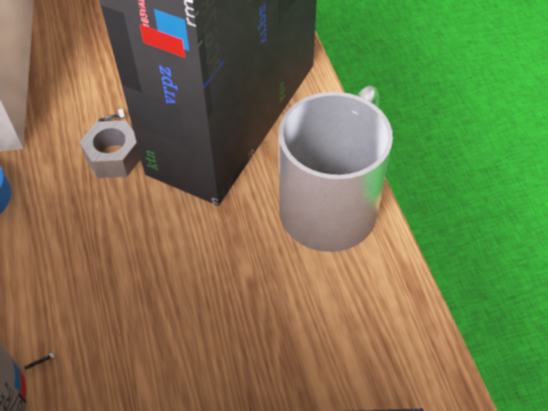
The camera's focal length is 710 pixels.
Operator: Looking at this photo, what's the depth of the spot at column 182, row 179 in metres?
Robot: 0.511
Operator: What's the length of the vector from the mug near column 332, row 149 to the nut near column 105, row 139 in metres?
Robot: 0.175
Operator: Estimate the camera's range to the nut near column 105, row 139. Measure in metres.
Robot: 0.543
Operator: What distance separates the mug near column 332, row 149 from the camera in metres?
Robot: 0.509
